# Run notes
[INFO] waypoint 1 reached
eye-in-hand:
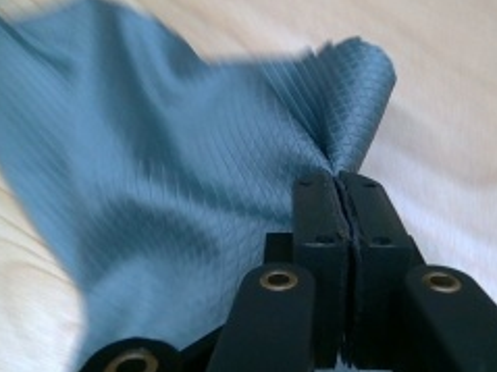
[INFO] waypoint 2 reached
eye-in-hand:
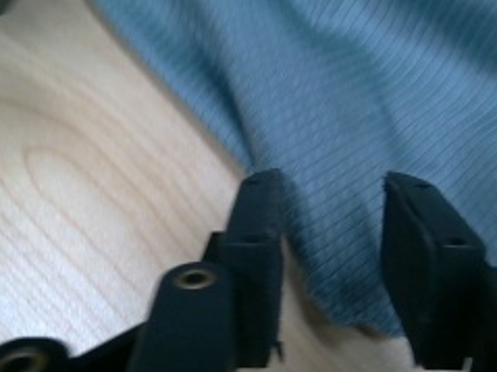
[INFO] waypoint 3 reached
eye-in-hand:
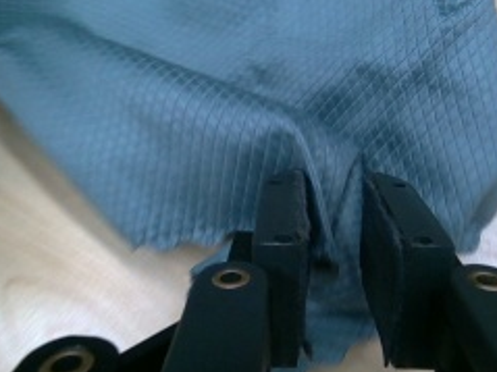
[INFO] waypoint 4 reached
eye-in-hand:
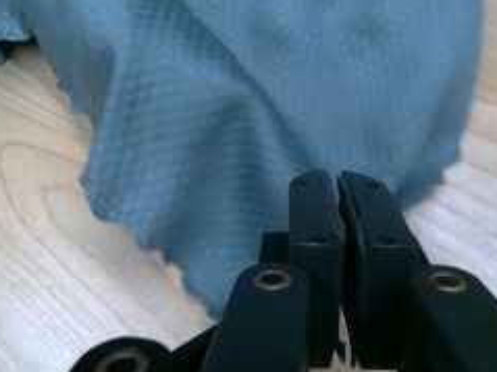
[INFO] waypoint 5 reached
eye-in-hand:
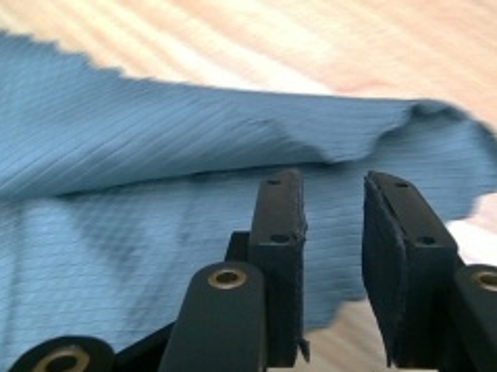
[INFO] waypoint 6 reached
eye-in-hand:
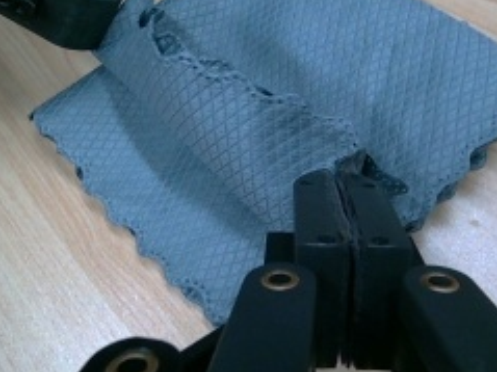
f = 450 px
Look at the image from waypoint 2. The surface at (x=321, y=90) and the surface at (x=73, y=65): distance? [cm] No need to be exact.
8 cm

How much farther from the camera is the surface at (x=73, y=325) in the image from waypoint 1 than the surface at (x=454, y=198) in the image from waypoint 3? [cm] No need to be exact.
3 cm

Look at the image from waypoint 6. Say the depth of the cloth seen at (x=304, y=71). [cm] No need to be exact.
14 cm

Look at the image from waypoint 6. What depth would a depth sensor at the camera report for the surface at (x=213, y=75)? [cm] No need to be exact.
11 cm

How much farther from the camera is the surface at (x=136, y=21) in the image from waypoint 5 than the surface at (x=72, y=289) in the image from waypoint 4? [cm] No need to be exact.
4 cm

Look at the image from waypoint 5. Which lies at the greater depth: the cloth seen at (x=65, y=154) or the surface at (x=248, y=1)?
The surface at (x=248, y=1)

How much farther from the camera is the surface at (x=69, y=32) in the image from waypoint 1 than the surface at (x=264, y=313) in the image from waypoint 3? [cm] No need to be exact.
11 cm

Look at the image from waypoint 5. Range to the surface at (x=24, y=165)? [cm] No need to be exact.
13 cm

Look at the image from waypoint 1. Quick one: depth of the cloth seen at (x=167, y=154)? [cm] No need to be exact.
14 cm

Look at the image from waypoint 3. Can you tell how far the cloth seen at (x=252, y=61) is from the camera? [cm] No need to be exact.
15 cm

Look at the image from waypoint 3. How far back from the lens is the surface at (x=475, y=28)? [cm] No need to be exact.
11 cm

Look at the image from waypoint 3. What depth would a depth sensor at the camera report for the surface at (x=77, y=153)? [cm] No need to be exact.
13 cm

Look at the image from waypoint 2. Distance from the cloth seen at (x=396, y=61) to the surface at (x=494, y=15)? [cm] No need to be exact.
3 cm

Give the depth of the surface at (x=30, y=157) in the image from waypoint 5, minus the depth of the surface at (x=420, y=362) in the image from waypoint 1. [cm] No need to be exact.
6 cm

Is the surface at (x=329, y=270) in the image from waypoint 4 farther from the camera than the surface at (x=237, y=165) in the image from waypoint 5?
No

